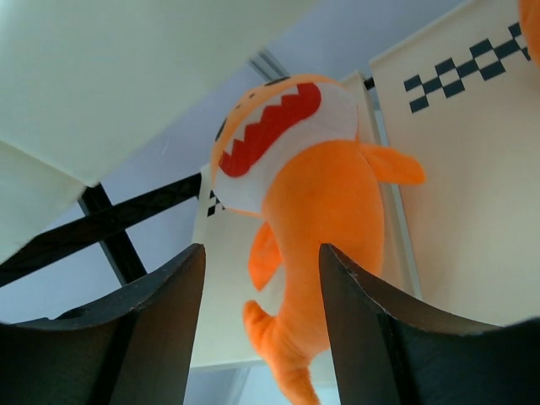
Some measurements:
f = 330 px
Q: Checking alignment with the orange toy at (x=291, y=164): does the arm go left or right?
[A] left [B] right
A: B
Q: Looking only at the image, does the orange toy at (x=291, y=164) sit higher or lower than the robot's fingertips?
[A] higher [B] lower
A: A
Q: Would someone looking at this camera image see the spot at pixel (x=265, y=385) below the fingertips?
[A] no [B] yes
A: B
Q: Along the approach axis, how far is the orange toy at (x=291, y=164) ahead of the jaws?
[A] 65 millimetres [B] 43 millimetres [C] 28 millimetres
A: A
